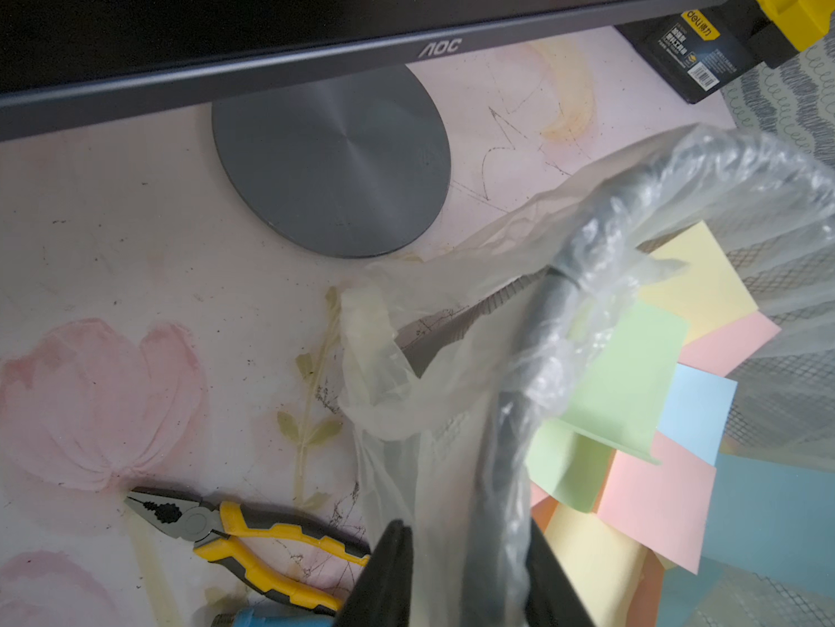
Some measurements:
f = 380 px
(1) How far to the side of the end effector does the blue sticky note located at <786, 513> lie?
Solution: 16.8 centimetres to the right
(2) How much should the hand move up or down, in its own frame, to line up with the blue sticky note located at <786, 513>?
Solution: 7.9 centimetres down
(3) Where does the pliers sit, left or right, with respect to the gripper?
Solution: Left
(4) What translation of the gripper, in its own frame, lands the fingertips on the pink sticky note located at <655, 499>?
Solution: 9.5 centimetres to the right / 6.5 centimetres down / 6.6 centimetres forward
